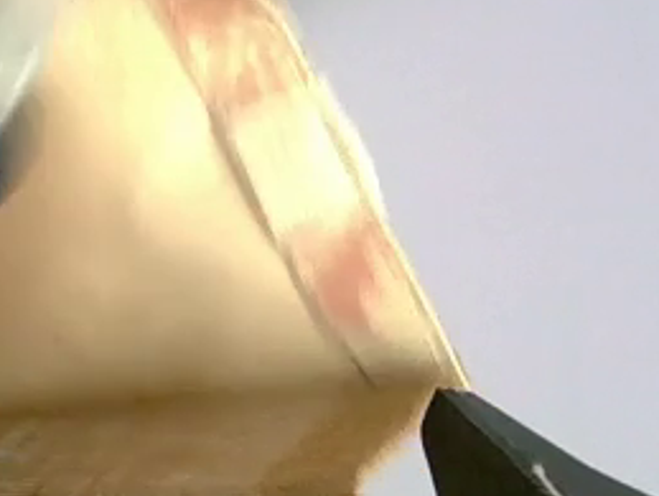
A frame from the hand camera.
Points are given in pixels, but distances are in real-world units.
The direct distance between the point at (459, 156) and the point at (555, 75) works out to 3 inches.
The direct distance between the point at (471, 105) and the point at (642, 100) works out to 4 inches.
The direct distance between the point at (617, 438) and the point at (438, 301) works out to 5 inches.
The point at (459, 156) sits 24 inches from the camera.
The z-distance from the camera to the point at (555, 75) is 24 inches.
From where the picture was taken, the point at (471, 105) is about 24 inches away.
